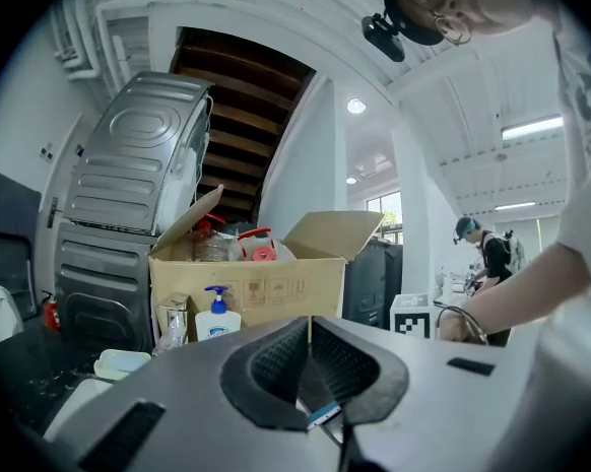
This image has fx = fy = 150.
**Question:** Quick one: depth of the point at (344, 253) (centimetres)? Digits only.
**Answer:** 51.4

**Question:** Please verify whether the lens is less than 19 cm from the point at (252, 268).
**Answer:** No.

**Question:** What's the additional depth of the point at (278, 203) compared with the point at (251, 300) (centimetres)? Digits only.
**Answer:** 130.6

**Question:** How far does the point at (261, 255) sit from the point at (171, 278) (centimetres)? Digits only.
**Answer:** 23.0

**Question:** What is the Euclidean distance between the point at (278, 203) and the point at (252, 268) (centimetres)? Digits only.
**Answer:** 137.5

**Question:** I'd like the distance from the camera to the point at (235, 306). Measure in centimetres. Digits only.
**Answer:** 32.6

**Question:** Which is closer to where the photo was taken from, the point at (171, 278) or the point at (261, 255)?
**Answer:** point at (171, 278)

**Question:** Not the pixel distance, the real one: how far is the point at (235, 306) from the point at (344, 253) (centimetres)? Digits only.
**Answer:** 37.8

